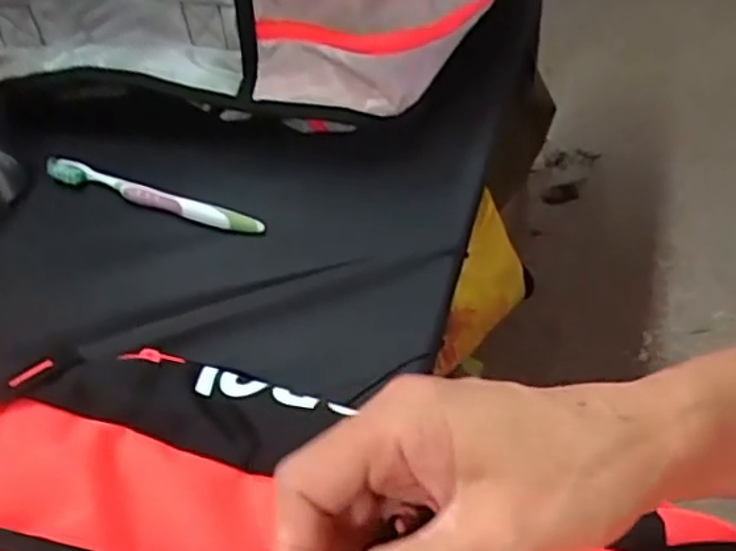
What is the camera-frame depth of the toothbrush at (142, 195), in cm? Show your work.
Opposite edges: (47, 165), (266, 230)
Physical size across the view ≈ 16.7 cm
Size in the image = sqrt((266 - 47)^2 + (230 - 165)^2) = 228 px
Focal length ≈ 760 px
Distance = focal length * physical size / size in the image = 760 * 16.7 / 228 = 55.7 cm
